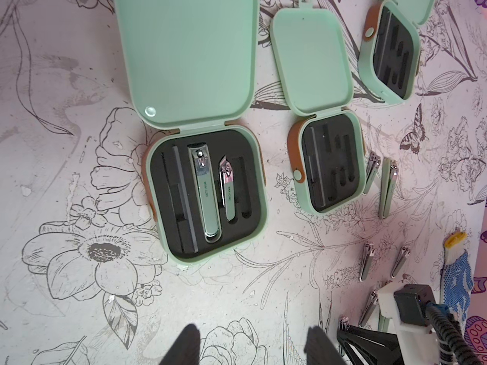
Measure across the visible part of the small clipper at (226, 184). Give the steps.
Real size ~ 5.8 cm
Edge pixels: (225, 156), (229, 220)
Size in the image = sqrt((229 - 225)**2 + (220 - 156)**2) = 64 px
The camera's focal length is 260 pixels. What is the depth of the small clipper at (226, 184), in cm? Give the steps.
Distance from the camera = focal length * real size / size in the image = 260 * 5.8 / 64 = 23.6 cm
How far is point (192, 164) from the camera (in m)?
0.227
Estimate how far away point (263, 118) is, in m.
0.277
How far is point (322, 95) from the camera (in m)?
0.301
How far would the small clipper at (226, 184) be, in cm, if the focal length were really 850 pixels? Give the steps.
Distance from the camera = focal length * real size / size in the image = 850 * 5.8 / 64 = 77.0 cm
